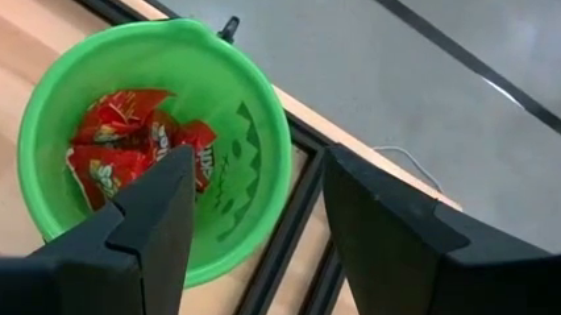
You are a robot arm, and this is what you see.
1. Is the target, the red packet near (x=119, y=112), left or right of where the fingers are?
Left, that's it.
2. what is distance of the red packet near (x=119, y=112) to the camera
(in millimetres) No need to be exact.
Somewhere near 314 millimeters.
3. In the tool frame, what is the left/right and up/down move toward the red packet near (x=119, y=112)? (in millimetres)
Shift 91 millimeters left and 65 millimeters down.
